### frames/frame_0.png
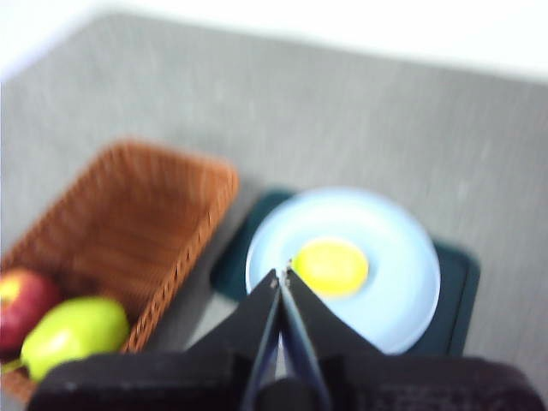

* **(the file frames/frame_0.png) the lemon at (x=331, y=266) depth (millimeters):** 372
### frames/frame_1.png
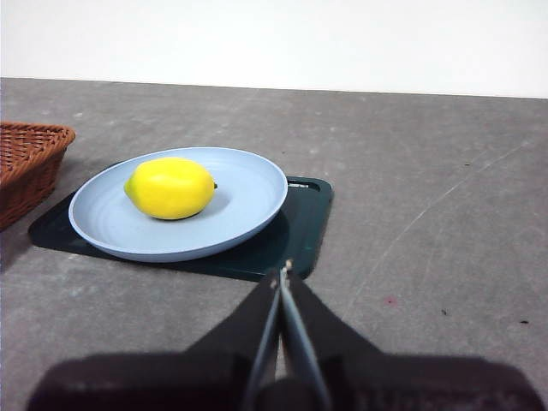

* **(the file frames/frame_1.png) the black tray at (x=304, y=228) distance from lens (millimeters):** 355
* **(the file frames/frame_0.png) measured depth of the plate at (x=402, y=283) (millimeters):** 403
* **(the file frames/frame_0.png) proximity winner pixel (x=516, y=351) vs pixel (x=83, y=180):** pixel (x=516, y=351)
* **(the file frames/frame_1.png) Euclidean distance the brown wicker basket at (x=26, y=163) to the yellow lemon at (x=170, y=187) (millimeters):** 139
